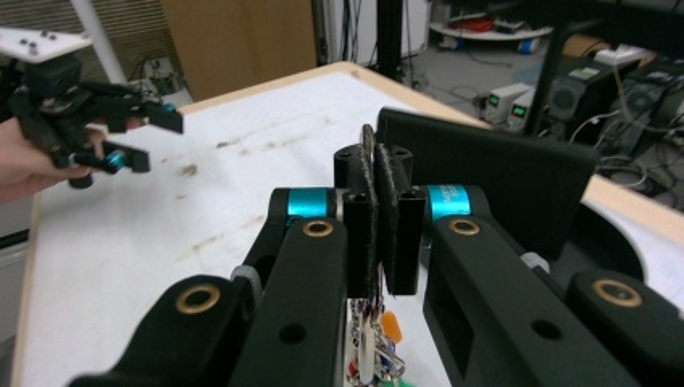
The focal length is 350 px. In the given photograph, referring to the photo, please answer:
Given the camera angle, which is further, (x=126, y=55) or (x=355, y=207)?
(x=126, y=55)

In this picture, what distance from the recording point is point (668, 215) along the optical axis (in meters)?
0.352

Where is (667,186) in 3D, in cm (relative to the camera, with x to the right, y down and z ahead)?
(125.7, -2.6, 134.6)

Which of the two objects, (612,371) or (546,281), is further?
(546,281)

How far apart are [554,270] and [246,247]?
0.278m

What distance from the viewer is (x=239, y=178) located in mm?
434

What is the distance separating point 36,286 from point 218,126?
308mm

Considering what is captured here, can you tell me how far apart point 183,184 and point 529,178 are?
377 mm

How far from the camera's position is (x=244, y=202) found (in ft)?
1.298

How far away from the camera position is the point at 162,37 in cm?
206.4

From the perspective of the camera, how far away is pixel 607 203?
1.217 ft

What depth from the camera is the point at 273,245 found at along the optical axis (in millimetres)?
80

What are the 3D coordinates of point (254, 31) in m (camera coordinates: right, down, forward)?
(-0.448, -0.826, 1.786)

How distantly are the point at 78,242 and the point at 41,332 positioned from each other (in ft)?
0.348

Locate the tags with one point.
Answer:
(373, 347)

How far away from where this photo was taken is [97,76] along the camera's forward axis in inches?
77.21

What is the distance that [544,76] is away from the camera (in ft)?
0.957

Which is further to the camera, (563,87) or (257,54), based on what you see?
(257,54)
